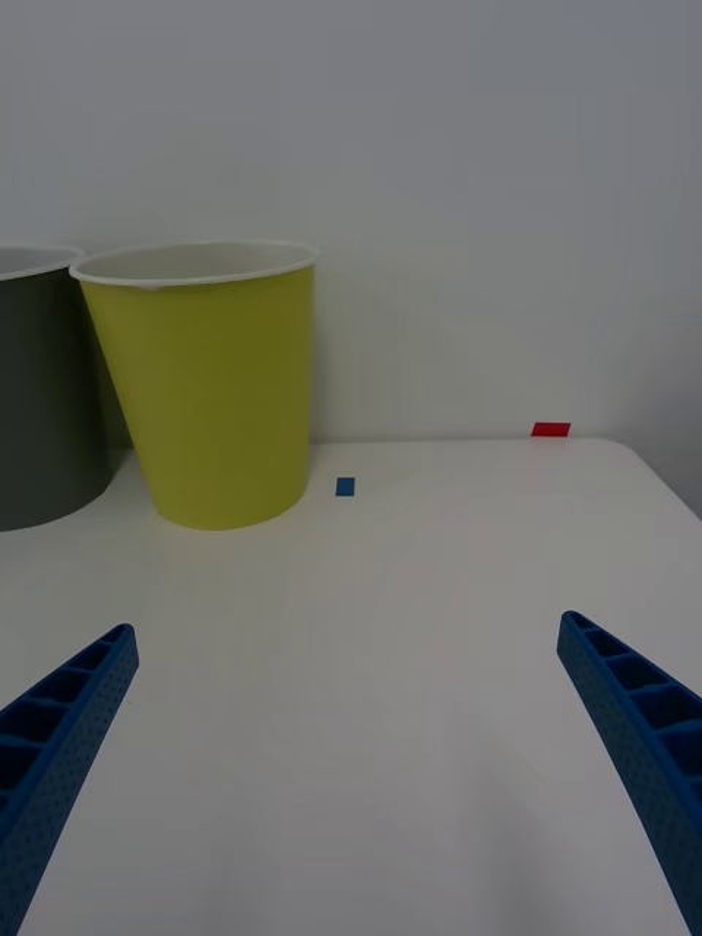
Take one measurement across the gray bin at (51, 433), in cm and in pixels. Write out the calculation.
True size: about 27.5 cm
Edges: (54, 247), (54, 518)
Size in the image = 518 - 247 = 271 px
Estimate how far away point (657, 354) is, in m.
0.595
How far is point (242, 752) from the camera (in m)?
0.330
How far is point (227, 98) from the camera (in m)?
0.517
